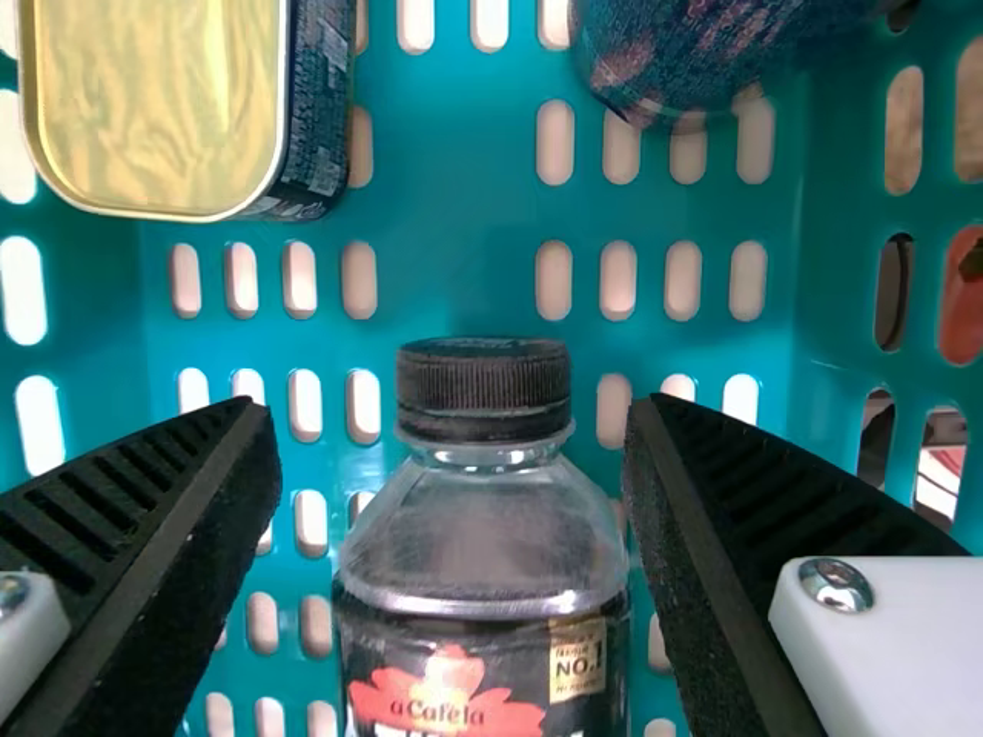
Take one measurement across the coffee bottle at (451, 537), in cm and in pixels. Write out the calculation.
Actual size ≈ 6.1 cm
Opposite edges: (344, 537), (621, 537)
Size in the image = 621 - 344 = 277 px
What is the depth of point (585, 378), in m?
0.174
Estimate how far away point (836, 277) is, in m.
0.148
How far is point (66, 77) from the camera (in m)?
0.121
